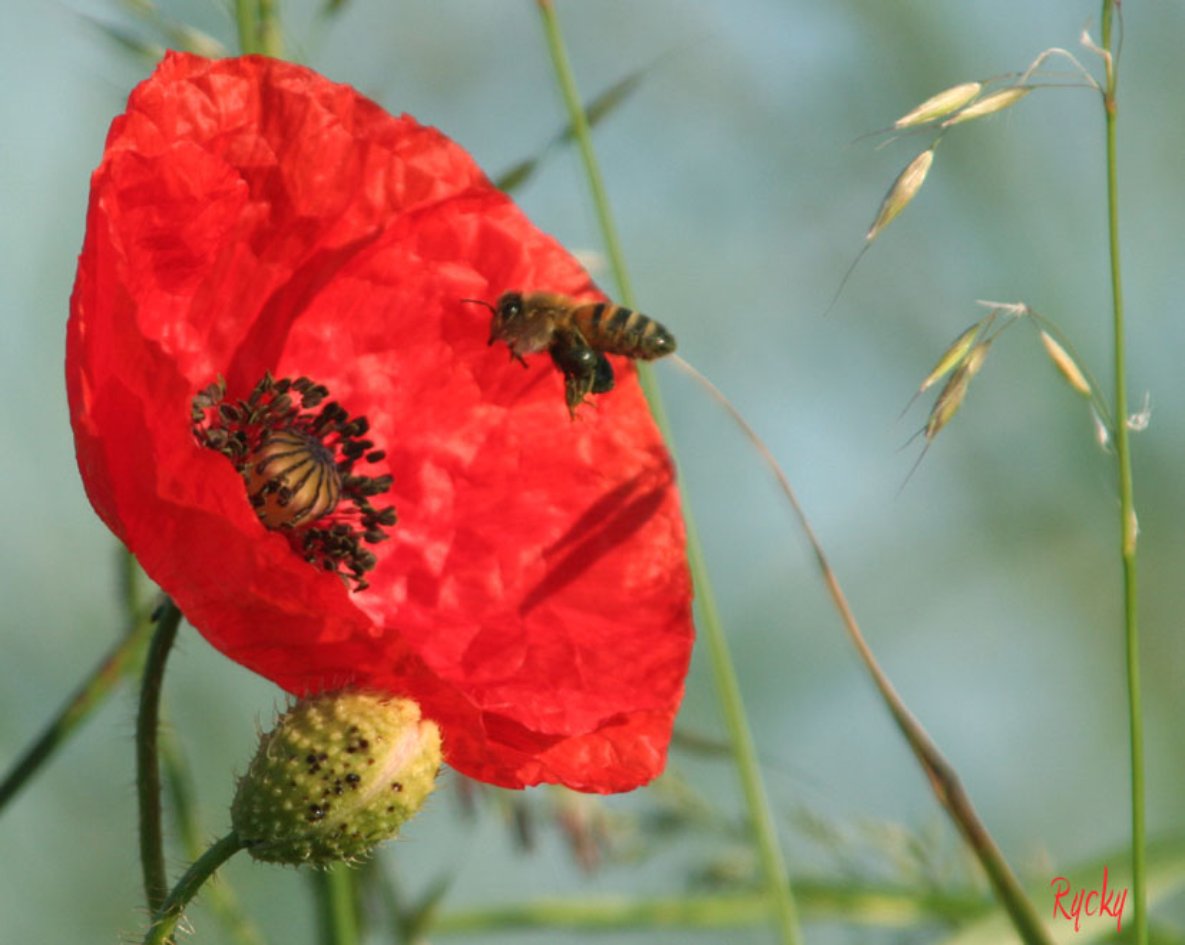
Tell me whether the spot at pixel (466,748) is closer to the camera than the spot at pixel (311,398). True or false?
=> True.
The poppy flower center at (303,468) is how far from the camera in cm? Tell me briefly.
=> Maybe 17.0 centimetres.
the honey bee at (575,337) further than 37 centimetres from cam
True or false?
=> False.
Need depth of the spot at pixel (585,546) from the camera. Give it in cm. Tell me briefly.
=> Approximately 17.0 centimetres.
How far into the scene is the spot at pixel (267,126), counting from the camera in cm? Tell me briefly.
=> 16.2 centimetres or so.
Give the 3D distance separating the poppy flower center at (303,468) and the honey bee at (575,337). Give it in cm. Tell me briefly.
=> Just about 2.2 centimetres.
